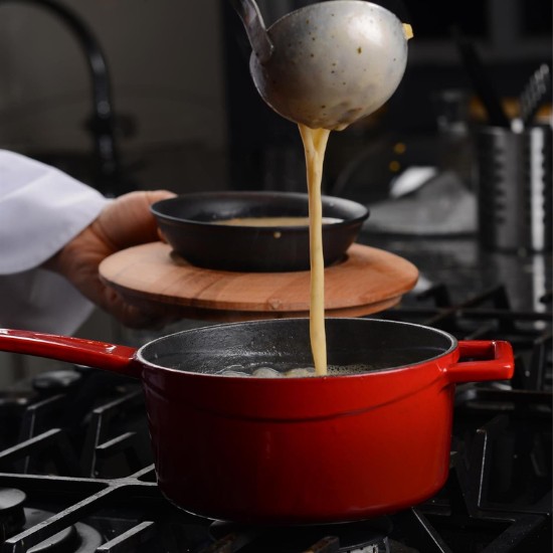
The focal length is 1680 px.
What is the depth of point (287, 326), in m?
1.021
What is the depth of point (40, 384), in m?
1.248
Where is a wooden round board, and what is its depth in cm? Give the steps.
Location: (256, 291)
Endpoints: (103, 279), (413, 285)
Size in pixels = sqrt((413 - 103)^2 + (285 - 279)^2) = 310 px
True size: about 22.3 cm
Depth = focal length * true size / size in pixels = 1680 * 22.3 / 310 = 120.9 cm
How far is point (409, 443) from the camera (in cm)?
92.7
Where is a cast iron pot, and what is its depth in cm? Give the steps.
Location: (253, 241)
Endpoints: (159, 227), (358, 231)
Size in pixels = sqrt((358 - 159)^2 + (231 - 227)^2) = 199 px
True size: about 14.6 cm
Depth = focal length * true size / size in pixels = 1680 * 14.6 / 199 = 123.3 cm
